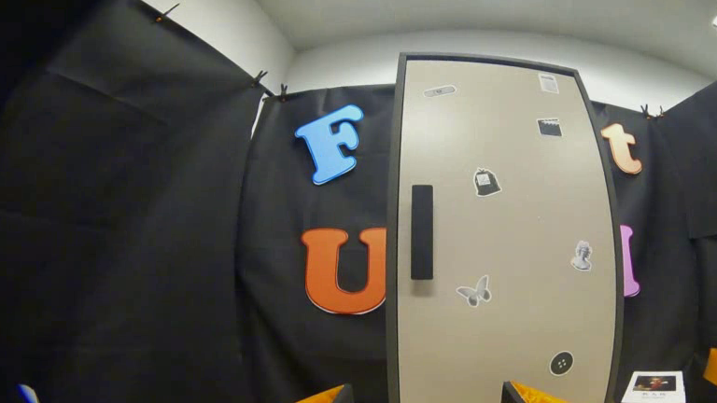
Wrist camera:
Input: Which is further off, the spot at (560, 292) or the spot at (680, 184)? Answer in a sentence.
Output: My answer is the spot at (680, 184).
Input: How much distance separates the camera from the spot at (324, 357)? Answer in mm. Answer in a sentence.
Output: It's about 789 mm away.
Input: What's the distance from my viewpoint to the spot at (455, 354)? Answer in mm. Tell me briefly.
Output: Estimated at 341 mm.
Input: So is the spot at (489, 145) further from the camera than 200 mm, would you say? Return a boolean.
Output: true
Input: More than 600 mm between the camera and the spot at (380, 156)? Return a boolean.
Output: true
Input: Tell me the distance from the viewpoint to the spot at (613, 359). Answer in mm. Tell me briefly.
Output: Approximately 265 mm.
